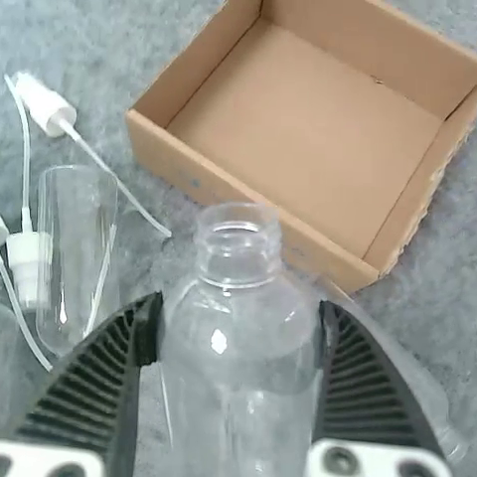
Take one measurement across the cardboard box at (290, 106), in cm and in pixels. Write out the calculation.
True span ≈ 16.5 cm
Edges: (186, 48), (435, 187)
Apparent span = sqrt((435 - 186)^2 + (187 - 48)^2) = 285 px
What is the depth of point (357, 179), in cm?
30.1
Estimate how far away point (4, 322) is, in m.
0.247
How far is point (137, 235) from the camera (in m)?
0.279
